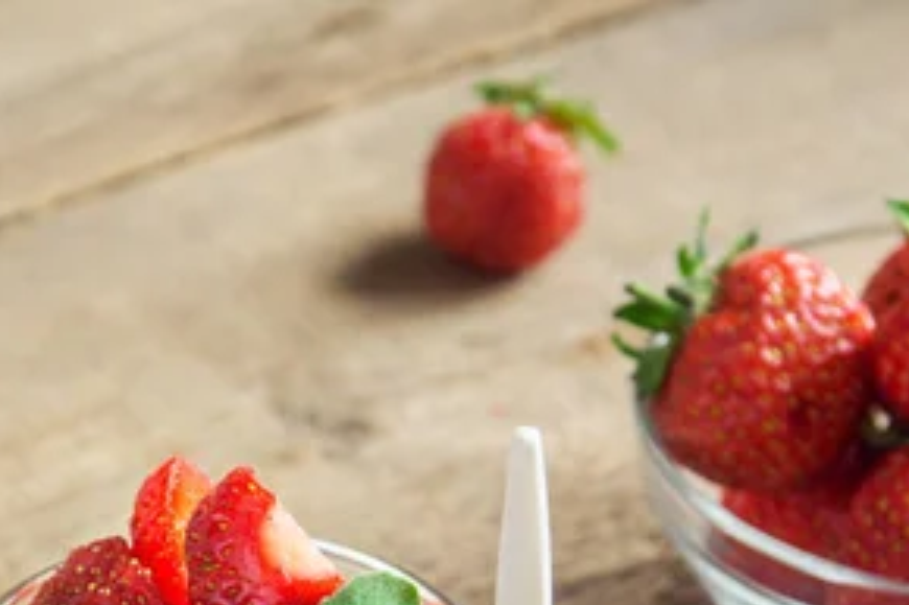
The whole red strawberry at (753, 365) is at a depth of 64.8 cm.
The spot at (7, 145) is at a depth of 86.8 cm.
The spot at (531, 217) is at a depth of 79.5 cm.
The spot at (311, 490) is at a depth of 73.5 cm.
